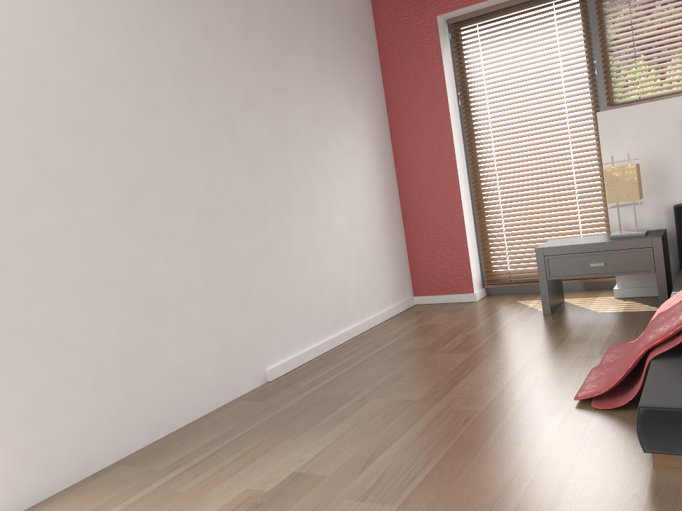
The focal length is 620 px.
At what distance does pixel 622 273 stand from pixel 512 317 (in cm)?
70

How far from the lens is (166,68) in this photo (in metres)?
2.87

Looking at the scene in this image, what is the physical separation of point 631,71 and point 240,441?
339 cm

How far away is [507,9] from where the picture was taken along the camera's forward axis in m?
4.41

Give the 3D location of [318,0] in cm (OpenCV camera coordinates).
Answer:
(-15, -167, 406)

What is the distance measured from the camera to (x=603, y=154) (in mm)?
3954

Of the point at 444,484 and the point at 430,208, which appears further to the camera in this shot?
the point at 430,208

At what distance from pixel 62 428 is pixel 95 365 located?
0.26 m

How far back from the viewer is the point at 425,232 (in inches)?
188

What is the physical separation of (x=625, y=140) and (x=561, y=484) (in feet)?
9.10

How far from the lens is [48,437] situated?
7.34 ft

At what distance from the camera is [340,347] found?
3.83 m

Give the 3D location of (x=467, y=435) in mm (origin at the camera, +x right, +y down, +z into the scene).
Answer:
(448, 638, 2198)

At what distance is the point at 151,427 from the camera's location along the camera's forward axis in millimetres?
2628

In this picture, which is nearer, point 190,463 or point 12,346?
point 12,346

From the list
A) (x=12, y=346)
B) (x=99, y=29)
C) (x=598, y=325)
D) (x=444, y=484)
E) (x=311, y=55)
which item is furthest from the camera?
(x=311, y=55)

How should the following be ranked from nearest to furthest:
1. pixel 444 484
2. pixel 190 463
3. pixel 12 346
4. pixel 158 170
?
pixel 444 484
pixel 12 346
pixel 190 463
pixel 158 170

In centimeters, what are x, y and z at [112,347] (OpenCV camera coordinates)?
(-92, 37, 250)

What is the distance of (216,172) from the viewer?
10.2 feet

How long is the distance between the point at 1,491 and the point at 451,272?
3.35 m

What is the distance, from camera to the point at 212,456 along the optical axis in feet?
7.77

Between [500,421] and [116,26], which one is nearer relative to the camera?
[500,421]

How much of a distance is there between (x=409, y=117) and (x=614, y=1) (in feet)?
5.10
